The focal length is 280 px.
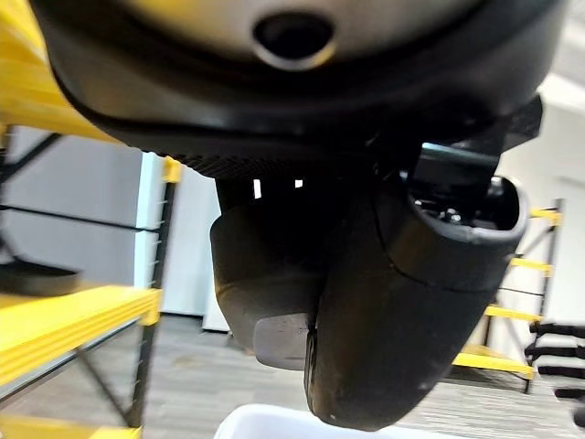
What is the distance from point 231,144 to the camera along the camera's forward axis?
62 millimetres

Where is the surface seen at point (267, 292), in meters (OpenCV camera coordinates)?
(-0.013, 0.022, 0.098)

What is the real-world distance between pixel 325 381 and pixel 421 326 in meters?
0.044

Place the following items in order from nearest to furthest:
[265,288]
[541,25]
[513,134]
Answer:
[541,25], [513,134], [265,288]

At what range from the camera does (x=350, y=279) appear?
0.247 ft

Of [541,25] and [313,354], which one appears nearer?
[541,25]

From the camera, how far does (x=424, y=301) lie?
0.214 ft

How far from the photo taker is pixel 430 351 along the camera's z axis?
0.076 metres

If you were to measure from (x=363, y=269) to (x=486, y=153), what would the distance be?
37 mm

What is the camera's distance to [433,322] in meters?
0.069

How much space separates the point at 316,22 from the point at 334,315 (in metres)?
0.072

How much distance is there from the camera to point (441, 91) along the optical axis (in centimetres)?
5.0

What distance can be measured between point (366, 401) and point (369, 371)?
0.051 ft

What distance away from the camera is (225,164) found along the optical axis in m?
0.079

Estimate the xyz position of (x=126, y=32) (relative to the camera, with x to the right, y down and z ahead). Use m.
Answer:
(-0.029, -0.032, 0.045)

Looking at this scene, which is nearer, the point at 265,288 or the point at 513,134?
the point at 513,134

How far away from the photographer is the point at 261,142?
6.1cm

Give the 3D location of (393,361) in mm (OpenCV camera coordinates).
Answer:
(25, 37, 78)

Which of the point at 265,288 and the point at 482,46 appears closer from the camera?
the point at 482,46

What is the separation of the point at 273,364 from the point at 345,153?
10.2cm

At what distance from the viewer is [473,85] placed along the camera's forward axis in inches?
1.93

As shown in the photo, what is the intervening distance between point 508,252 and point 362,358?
4.7 cm

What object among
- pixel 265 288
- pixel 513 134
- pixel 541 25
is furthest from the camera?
pixel 265 288
